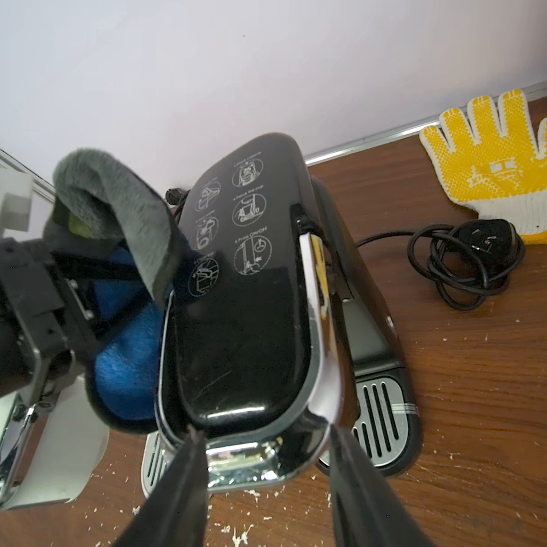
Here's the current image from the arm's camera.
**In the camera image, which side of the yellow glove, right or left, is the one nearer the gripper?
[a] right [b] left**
[b]

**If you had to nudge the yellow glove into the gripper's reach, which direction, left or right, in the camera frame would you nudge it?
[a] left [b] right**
[a]

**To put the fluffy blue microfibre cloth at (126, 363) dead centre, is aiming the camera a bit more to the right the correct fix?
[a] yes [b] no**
[b]

